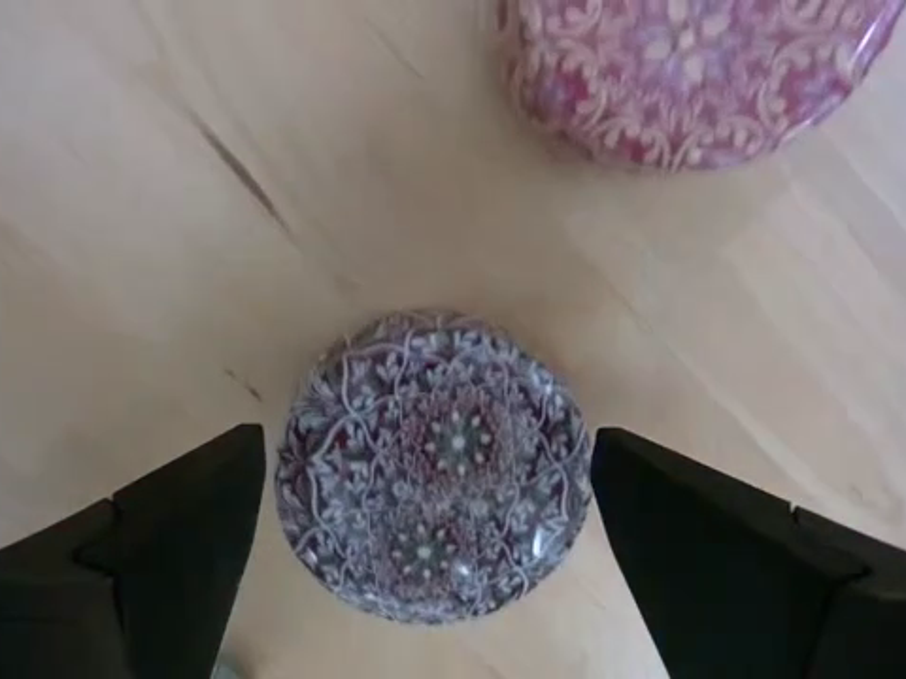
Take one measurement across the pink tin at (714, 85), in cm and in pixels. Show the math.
Actual size ≈ 5.8 cm
Edges: (508, 85), (857, 85)
Size in pixels = 857 - 508 = 349 px
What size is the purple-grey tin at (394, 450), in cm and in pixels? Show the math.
Actual size ≈ 6.3 cm
Edges: (300, 394), (566, 553)
Size in pixels = sqrt((566 - 300)^2 + (553 - 394)^2) = 310 px
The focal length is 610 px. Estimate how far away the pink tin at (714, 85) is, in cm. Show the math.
Distance = focal length * actual size / size in pixels = 610 * 5.8 / 349 = 10.1 cm
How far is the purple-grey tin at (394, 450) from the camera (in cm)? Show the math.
Distance = focal length * actual size / size in pixels = 610 * 6.3 / 310 = 12.4 cm
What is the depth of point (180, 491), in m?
0.08
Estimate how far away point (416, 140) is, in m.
0.14
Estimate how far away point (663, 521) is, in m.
0.08
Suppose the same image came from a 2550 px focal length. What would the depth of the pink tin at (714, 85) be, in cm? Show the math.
Distance = focal length * actual size / size in pixels = 2550 * 5.8 / 349 = 42.4 cm
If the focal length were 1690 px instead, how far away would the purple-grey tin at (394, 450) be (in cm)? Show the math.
Distance = focal length * actual size / size in pixels = 1690 * 6.3 / 310 = 34.3 cm
